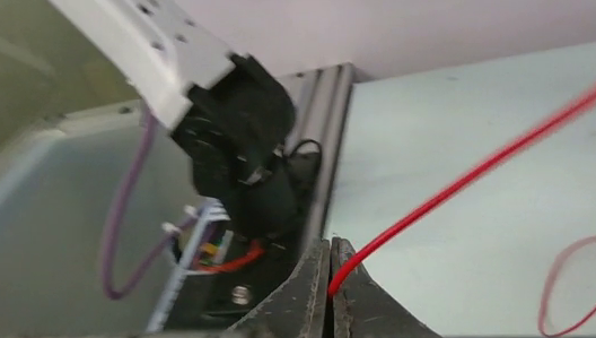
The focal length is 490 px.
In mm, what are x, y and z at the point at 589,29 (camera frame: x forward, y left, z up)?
(580, -361, 172)

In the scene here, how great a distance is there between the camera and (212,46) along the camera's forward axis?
35.9cm

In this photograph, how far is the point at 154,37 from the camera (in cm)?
33.9

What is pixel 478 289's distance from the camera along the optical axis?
0.33m

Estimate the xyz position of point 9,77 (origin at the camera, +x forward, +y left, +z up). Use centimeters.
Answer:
(121.9, 68.8, 21.7)

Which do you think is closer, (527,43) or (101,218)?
(101,218)

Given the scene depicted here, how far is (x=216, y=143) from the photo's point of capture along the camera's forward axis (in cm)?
34.8

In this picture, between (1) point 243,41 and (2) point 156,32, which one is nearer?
(2) point 156,32

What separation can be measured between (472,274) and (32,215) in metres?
0.53

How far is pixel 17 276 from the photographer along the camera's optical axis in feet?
1.70

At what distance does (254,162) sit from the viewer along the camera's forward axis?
0.36m

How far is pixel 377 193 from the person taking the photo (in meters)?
0.44

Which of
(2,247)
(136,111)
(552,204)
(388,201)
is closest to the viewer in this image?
(552,204)

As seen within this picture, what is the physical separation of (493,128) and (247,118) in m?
0.25

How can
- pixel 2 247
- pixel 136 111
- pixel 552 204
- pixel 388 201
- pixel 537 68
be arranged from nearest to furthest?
1. pixel 552 204
2. pixel 388 201
3. pixel 537 68
4. pixel 2 247
5. pixel 136 111

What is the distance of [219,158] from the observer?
0.35 meters

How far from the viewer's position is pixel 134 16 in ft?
1.10

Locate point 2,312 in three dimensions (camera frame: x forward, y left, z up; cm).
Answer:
(47.8, 28.2, -13.8)

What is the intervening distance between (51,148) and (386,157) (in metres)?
0.54

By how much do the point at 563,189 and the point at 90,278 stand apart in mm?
433

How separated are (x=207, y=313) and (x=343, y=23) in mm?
421

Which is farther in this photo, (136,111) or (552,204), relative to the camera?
(136,111)

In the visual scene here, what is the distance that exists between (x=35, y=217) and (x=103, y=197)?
9.0 cm
